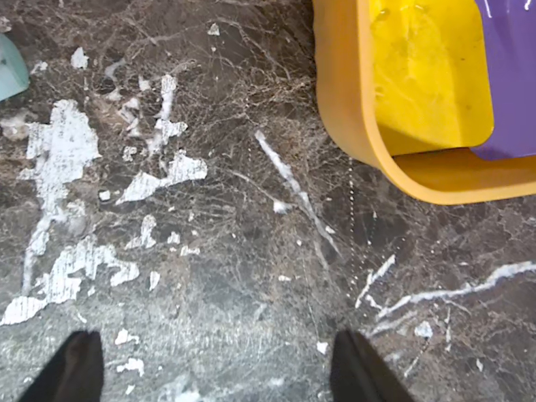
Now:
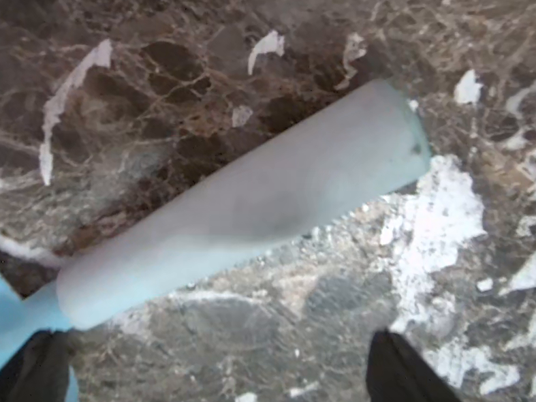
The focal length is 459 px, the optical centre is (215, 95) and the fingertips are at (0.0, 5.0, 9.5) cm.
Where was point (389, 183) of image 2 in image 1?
out of view
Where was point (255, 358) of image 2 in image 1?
out of view
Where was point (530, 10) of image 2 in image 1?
[113, 16]
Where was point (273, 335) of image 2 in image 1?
out of view
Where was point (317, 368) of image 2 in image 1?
out of view
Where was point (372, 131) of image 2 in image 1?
out of view
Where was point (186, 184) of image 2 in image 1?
out of view
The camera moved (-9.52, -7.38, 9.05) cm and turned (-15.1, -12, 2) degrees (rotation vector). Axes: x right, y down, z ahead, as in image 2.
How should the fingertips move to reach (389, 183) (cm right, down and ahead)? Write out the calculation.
Match in image 1: out of view, so can't triangulate
Estimated depth ≈ 10.5 cm
Right of the camera = (x - centre x) · depth / focal length = (389 - 215) · 10.5 / 459 = 4.0 cm
Down from the camera = (y - centre y) · depth / focal length = (183 - 95) · 10.5 / 459 = 2.0 cm
Offset = (right, down, depth) - fingertips = (4.0, 2.0, 10.5) - (0.0, 5.0, 9.5) = (4.0, -3.0, 1.0) cm
If I closed now, would that point be between the fingertips? no
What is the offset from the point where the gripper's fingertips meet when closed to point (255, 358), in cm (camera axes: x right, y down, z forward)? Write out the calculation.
Match in image 1: out of view, so can't triangulate
Estimated depth ≈ 15.1 cm
Right of the camera ≈ 1.3 cm
Down from the camera ≈ 8.1 cm
Offset = (right, down, depth) - fingertips = (1.3, 8.1, 15.1) - (0.0, 5.0, 9.5) = (1.3, 3.1, 5.6) cm
If I closed now, would that point be between the fingertips? no
